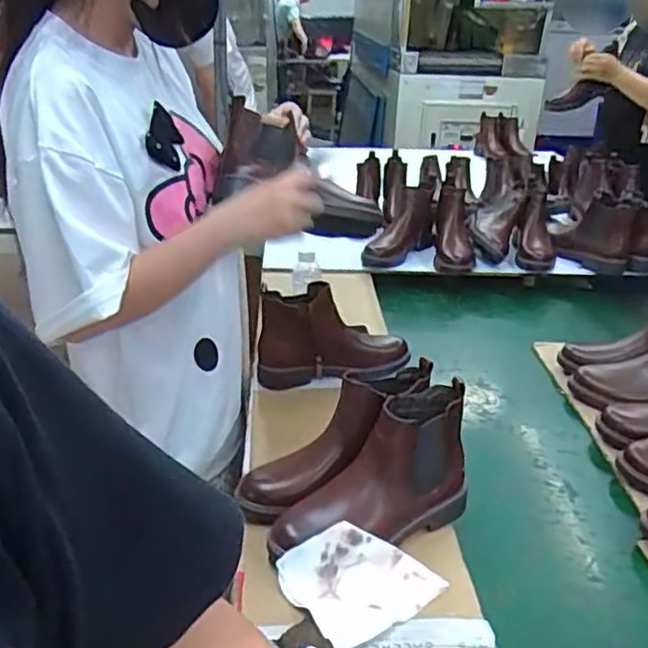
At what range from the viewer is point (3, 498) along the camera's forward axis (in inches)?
8.90

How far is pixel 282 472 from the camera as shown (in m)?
0.799

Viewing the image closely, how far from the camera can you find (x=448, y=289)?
1.511 meters

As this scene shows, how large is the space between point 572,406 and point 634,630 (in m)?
0.428

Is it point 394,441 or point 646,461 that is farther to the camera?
point 646,461

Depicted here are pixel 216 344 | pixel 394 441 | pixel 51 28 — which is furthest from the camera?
pixel 216 344

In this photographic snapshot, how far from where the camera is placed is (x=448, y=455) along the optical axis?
0.775m

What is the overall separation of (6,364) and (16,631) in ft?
0.298

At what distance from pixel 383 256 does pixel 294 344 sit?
54.5 cm

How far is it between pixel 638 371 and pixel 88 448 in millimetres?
995

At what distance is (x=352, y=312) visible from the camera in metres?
1.296

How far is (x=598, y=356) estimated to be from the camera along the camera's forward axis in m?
1.144

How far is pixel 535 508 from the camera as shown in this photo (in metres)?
0.875

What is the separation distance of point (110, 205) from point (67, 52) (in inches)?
7.53

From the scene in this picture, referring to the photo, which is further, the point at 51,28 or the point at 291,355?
the point at 291,355

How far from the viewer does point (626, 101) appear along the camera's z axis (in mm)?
2241

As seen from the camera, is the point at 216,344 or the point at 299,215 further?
the point at 216,344

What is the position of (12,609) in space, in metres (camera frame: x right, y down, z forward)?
(-0.105, 0.096, 0.225)

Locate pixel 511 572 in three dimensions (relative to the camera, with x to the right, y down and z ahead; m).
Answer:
(0.219, 0.291, 0.785)

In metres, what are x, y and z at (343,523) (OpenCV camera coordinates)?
(0.021, 0.212, 0.714)

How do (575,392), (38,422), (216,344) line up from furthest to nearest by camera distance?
1. (575,392)
2. (216,344)
3. (38,422)

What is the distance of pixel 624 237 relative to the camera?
154.1cm

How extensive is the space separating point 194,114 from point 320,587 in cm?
70.9
